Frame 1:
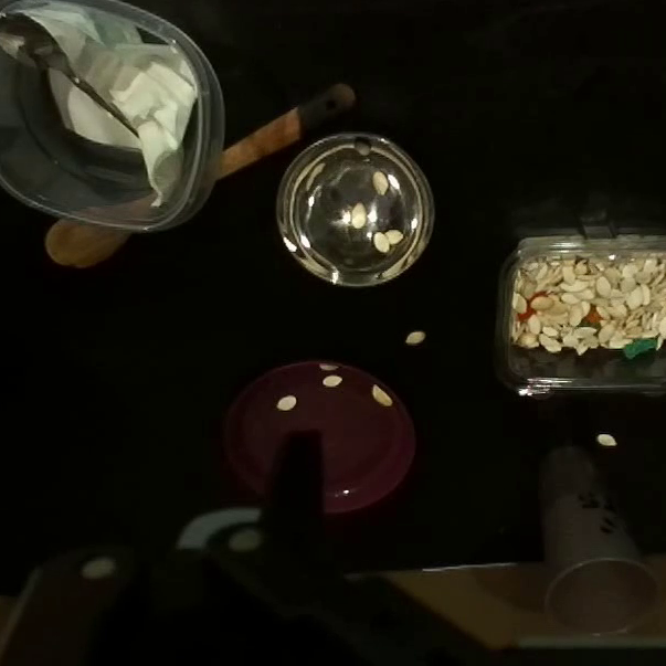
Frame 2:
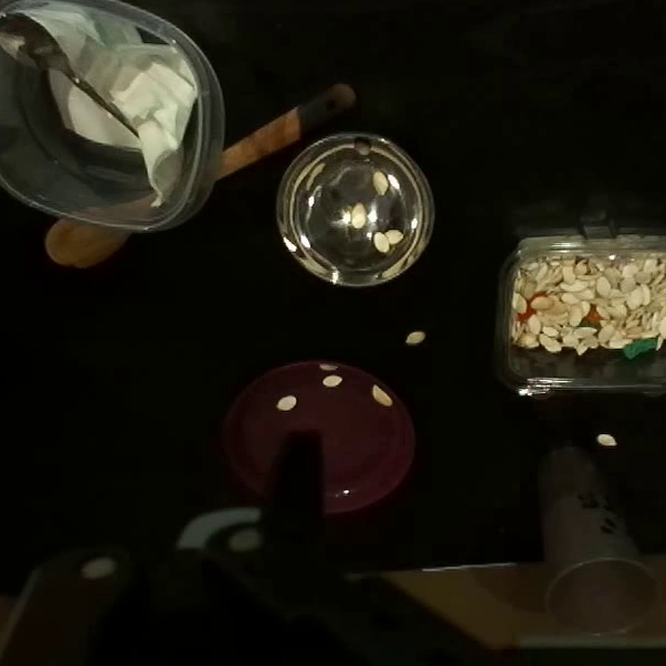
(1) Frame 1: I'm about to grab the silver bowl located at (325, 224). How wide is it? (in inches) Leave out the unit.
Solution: 4.8
